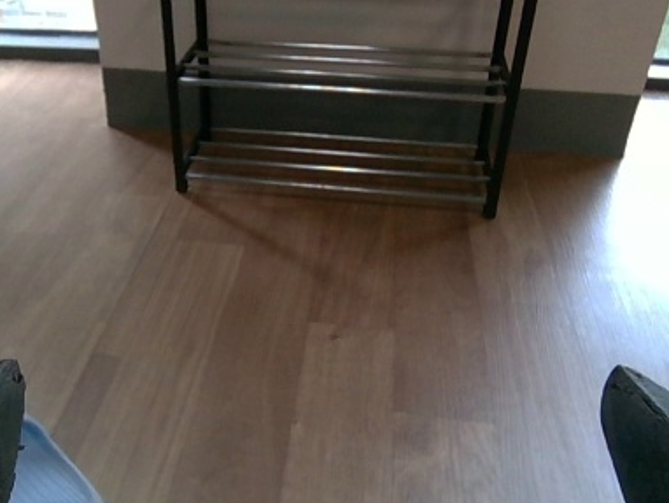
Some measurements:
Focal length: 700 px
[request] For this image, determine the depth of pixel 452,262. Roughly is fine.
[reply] 100 cm.
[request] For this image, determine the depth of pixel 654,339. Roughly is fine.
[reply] 89 cm.
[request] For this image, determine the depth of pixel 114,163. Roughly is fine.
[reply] 118 cm.
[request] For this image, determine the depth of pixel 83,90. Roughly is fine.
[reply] 142 cm.
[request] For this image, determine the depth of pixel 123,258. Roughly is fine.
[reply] 96 cm.
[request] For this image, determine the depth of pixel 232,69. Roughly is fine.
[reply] 123 cm.
